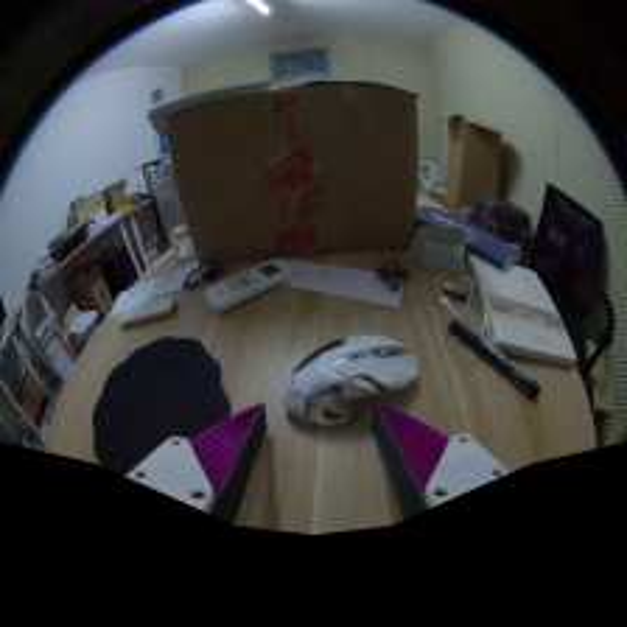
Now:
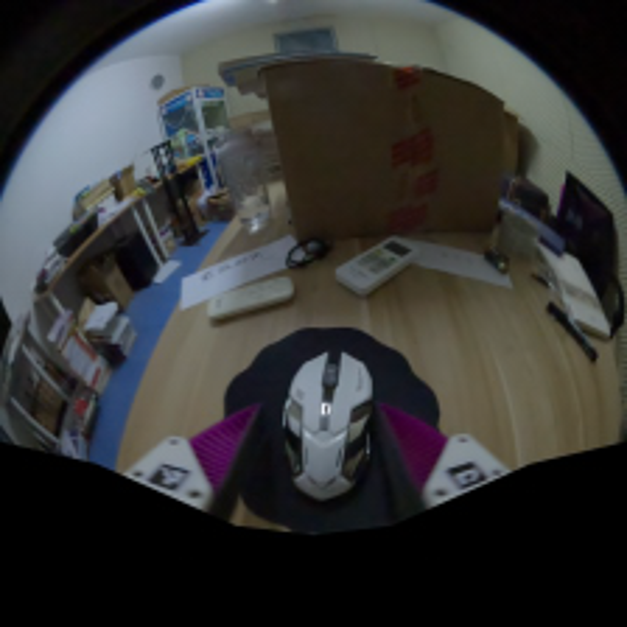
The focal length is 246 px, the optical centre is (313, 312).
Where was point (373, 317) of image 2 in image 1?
[217, 331]
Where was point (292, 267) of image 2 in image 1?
[185, 287]
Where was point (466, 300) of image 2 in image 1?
[318, 319]
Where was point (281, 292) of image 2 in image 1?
[163, 307]
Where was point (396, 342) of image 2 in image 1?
[222, 354]
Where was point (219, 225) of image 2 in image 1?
hidden
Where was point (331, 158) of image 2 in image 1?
[216, 190]
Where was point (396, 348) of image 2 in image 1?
[218, 360]
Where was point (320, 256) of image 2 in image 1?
[209, 277]
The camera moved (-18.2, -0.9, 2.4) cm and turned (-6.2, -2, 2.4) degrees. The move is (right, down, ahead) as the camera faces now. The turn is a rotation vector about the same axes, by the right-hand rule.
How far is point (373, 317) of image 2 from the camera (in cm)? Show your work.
Same point in image 1: (217, 331)
Lens distortion: too large to triangulate
Depth by eye ~ 27.8 cm
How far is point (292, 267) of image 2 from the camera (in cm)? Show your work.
Same point in image 1: (185, 287)
Lens distortion: too large to triangulate
Depth by eye ~ 36.4 cm
